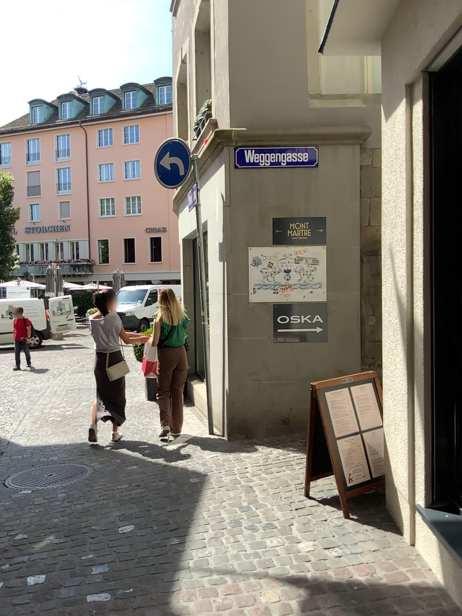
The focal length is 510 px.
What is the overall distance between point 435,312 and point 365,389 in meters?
1.10

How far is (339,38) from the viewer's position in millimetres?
3264

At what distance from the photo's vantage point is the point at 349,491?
3359 mm

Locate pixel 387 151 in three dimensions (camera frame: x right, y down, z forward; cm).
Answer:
(92, -91, 302)

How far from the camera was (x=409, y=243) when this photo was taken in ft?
9.14

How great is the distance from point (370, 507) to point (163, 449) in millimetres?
2260

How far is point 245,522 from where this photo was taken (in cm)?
318

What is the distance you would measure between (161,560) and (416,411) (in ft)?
5.25

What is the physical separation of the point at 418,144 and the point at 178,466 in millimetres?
3154

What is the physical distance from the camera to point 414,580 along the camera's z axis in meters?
2.48

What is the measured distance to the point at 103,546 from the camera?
3004 millimetres

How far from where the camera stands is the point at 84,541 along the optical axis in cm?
308

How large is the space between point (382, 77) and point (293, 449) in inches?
128

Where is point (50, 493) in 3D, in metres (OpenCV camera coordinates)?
(-1.39, 1.43, 3.91)

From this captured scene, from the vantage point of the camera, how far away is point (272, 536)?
9.77 feet

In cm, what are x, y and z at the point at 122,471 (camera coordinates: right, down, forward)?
(-92, 140, 432)

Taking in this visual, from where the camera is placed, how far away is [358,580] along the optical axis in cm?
251
